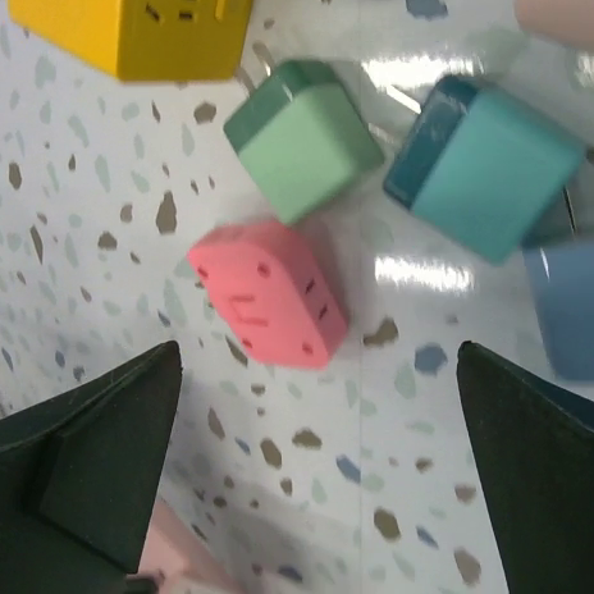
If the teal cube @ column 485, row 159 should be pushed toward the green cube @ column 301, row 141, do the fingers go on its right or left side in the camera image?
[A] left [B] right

B

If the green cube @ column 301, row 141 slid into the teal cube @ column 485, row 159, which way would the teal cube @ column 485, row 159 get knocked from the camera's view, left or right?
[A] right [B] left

A

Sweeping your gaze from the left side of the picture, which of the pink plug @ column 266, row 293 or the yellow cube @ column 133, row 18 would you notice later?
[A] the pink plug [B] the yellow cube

A

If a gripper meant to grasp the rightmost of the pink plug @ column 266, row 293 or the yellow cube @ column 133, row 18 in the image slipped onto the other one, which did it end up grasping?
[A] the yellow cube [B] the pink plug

A

